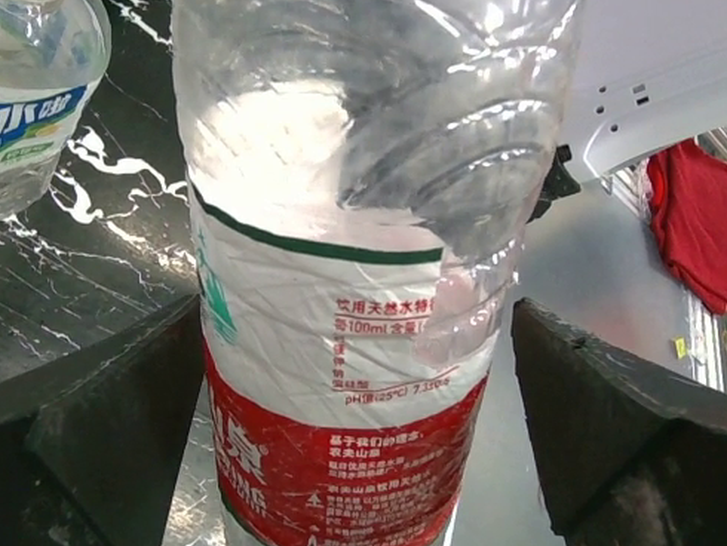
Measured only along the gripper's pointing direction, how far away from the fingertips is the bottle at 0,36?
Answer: 10.4 cm
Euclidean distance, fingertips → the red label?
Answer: 5.5 cm
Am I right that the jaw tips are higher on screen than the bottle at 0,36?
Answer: no
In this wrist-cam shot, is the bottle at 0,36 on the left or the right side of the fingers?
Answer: left
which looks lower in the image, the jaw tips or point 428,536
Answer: point 428,536
